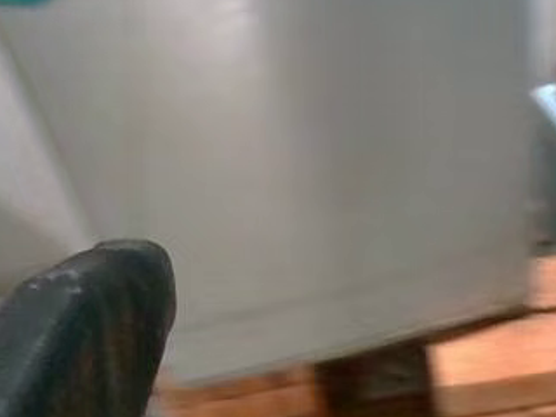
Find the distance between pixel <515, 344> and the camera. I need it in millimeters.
799 mm
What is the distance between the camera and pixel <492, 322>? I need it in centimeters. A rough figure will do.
84 cm
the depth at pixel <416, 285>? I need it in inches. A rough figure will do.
32 in
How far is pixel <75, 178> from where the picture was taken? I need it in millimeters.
690 mm
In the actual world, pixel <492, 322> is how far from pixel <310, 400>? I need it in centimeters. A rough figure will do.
26 cm
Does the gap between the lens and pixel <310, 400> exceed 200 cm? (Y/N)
N
